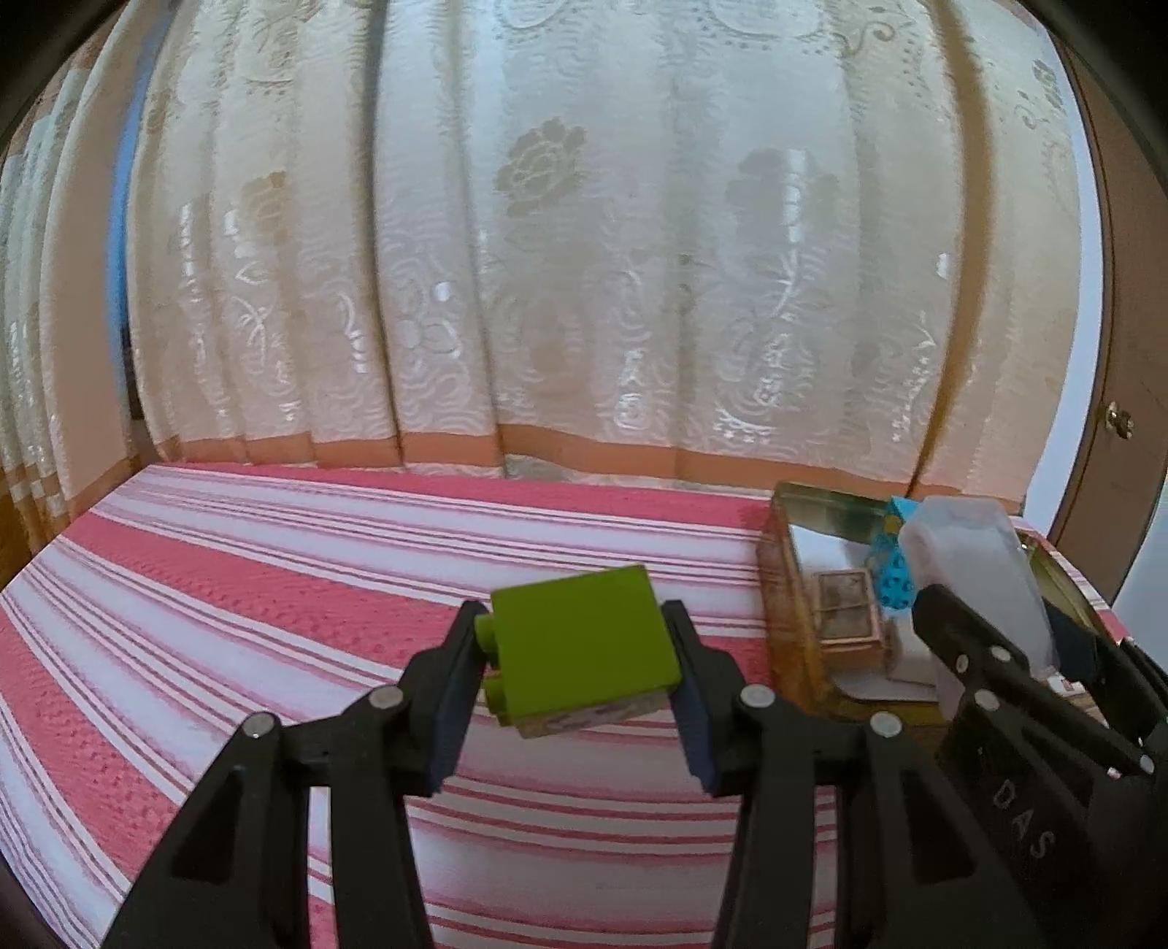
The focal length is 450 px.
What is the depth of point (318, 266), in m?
0.281
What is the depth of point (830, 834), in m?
0.120
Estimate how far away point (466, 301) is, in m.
0.309
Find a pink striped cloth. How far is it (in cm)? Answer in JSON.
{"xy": [212, 594], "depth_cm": 21.9}
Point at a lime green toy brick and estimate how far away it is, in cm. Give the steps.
Location: (582, 650)
Endpoints: (495, 667), (669, 635)
Span in the image = √((669 − 495)² + (667 − 635)²) = 177 px
Real span ≈ 3.9 cm
Depth = focal length × real span ÷ span in the image = 450 × 3.9 ÷ 177 = 9.9 cm
